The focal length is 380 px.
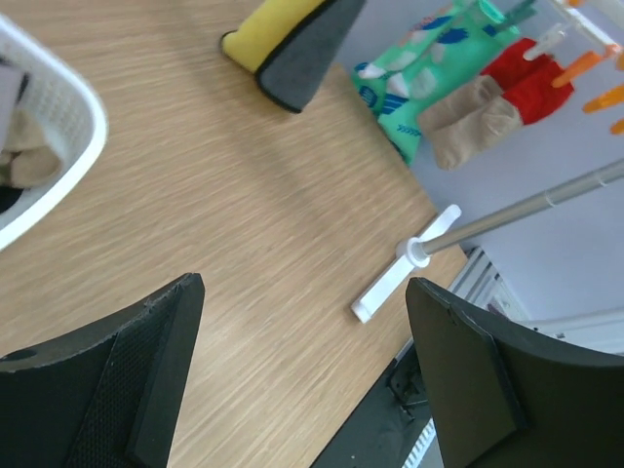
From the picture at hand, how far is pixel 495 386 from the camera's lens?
0.258 feet

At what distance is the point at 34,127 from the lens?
0.368 metres

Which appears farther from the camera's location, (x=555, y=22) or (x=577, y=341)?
(x=555, y=22)

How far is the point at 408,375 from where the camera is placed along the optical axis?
0.578 m

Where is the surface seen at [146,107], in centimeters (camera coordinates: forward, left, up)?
(50.1, 21.9, 16.9)

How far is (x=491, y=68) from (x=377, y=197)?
0.886ft

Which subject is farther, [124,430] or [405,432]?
[405,432]

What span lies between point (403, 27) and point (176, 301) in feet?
2.462

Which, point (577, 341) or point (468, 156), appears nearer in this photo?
point (577, 341)

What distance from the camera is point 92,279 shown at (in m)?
0.399

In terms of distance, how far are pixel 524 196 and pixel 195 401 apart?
2.135 feet

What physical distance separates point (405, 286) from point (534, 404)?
608 mm

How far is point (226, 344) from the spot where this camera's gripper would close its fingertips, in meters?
0.339

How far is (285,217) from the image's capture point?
0.566 m

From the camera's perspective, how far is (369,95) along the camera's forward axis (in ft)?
2.536

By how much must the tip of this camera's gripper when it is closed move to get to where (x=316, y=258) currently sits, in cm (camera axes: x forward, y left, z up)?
(42.3, -0.8, -1.6)

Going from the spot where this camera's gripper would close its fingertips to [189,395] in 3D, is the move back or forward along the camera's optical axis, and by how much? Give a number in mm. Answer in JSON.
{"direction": "forward", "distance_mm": 264}

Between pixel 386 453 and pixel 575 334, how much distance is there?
0.288 metres

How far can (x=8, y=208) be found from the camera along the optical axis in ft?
1.186

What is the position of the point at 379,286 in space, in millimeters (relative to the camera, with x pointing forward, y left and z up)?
(598, -104, -78)

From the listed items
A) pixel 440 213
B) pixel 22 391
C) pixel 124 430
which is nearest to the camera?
pixel 22 391

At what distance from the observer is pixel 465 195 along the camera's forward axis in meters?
0.781

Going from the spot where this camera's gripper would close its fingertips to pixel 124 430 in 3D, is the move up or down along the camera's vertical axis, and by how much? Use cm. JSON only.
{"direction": "down", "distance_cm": 2.5}

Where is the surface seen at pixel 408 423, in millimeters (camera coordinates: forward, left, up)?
(555, -139, -274)

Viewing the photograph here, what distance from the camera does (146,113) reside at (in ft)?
1.635

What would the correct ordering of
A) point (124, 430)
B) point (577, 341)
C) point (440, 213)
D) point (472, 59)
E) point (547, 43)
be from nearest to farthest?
point (124, 430) < point (577, 341) < point (547, 43) < point (472, 59) < point (440, 213)

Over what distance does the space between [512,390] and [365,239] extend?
57.3 centimetres
